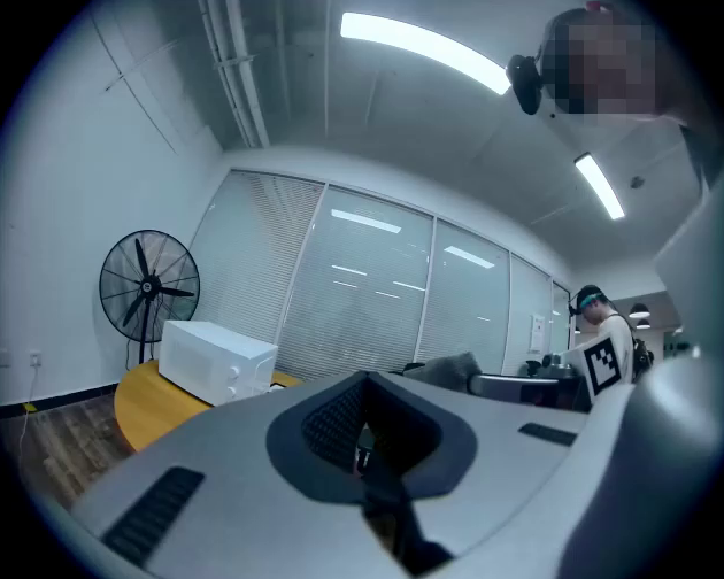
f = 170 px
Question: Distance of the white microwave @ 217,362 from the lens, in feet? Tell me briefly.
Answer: The camera is 1.6 feet from the white microwave @ 217,362.

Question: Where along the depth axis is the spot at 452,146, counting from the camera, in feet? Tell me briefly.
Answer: About 5.6 feet from the camera.

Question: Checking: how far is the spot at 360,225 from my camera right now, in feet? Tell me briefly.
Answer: 4.7 feet or so.

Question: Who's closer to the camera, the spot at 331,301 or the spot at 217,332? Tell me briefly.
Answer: The spot at 217,332, it seems.

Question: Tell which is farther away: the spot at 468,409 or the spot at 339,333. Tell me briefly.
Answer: That would be the spot at 339,333.

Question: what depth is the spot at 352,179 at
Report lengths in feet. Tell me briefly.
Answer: I'd say 4.9 feet.

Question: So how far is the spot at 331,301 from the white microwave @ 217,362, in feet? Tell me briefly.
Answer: About 2.9 feet, straight-line.

